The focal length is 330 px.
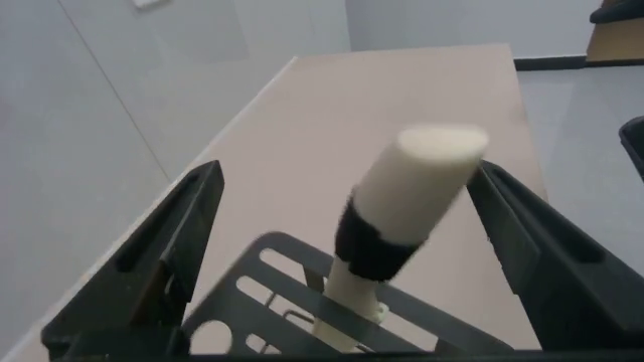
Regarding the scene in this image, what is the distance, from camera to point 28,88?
377 millimetres

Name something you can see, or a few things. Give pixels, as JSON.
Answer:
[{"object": "holder", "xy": [268, 266]}, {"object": "black band", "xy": [370, 245]}]

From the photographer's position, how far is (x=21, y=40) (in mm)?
368

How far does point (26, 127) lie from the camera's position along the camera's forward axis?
1.244ft

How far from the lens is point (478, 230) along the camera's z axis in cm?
41.7
